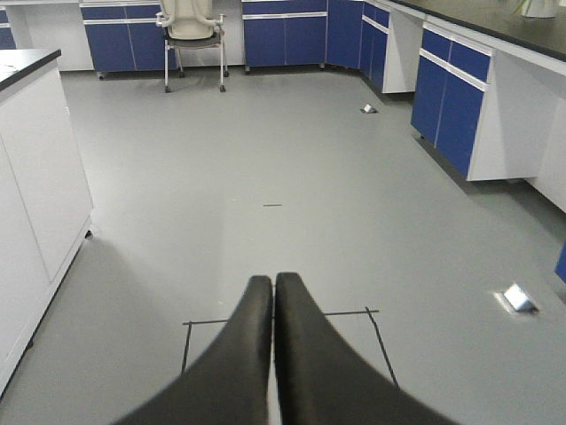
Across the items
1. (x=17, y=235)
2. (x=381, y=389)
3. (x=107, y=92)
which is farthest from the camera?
(x=107, y=92)

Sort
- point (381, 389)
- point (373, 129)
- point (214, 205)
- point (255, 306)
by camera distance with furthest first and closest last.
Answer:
1. point (373, 129)
2. point (214, 205)
3. point (255, 306)
4. point (381, 389)

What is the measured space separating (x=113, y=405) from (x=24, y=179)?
71.1 centimetres

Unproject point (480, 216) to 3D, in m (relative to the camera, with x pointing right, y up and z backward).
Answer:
(0.869, -0.014, -1.964)

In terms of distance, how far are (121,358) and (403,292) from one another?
95.0 cm

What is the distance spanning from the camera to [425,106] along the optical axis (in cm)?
249.8

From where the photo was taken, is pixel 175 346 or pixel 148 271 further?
pixel 148 271

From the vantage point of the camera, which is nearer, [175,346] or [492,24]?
[175,346]

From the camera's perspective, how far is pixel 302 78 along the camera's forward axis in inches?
161.58

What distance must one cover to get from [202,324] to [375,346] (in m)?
0.554

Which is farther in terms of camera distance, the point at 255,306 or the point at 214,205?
the point at 214,205

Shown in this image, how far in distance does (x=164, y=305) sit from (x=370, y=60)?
2.896m

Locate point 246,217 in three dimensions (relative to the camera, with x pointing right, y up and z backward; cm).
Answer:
(-16.9, -2.4, -200.6)

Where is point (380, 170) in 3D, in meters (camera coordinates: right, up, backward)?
(0.525, 0.226, -2.372)

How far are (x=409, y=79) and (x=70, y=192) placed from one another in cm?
259.8

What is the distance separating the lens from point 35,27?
4185mm

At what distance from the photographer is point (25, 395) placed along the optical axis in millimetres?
1234

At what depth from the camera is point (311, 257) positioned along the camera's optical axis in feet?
5.705

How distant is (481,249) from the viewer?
68.95 inches

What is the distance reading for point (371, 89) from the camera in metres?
3.709

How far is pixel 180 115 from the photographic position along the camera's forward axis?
326.7 cm

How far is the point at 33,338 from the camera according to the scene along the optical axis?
4.628 ft

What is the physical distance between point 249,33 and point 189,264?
3002mm
